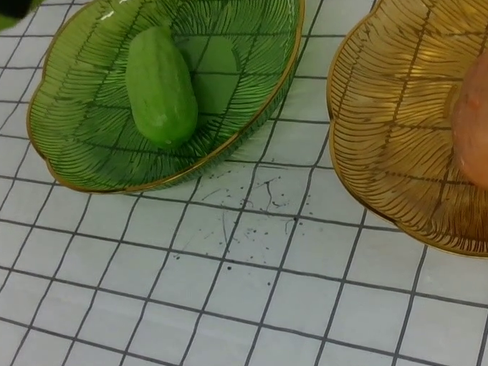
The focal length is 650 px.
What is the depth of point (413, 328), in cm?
38.9
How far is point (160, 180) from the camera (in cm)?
46.5
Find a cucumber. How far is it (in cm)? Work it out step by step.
Pixel: (160, 89)
Edges: (129, 96), (190, 80)
Apparent span = sqrt((190 - 129)^2 + (96 - 80)^2) = 63 px
True span: about 5.0 cm
Depth = focal length * true span / apparent span = 650 * 5.0 / 63 = 51.6 cm
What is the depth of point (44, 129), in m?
0.544
